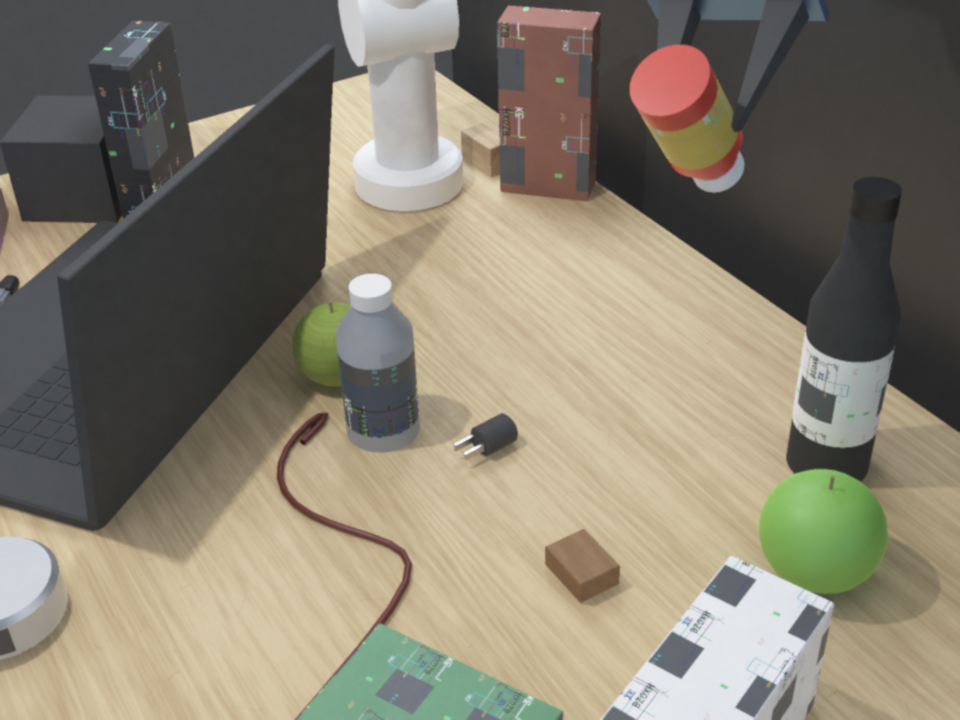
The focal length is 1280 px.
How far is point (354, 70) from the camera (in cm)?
315.7
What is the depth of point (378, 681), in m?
0.732
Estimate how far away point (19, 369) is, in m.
1.047
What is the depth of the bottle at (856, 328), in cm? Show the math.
True size ≈ 5.8 cm
Edges: (807, 320), (896, 335)
Size in pixels = √((896 − 807)² + (335 − 320)²) = 90 px
Depth = focal length × true size ÷ size in pixels = 1280 × 5.8 ÷ 90 = 82.5 cm
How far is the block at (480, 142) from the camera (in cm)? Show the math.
True size ≈ 4.7 cm
Edges: (480, 124), (480, 169)
Size in pixels = 169 − 124 = 45 px
Depth = focal length × true size ÷ size in pixels = 1280 × 4.7 ÷ 45 = 133.7 cm
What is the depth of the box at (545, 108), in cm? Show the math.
True size ≈ 18.2 cm
Edges: (543, 196), (549, 9)
Size in pixels = √((549 − 543)² + (196 − 9)²) = 187 px
Depth = focal length × true size ÷ size in pixels = 1280 × 18.2 ÷ 187 = 124.6 cm
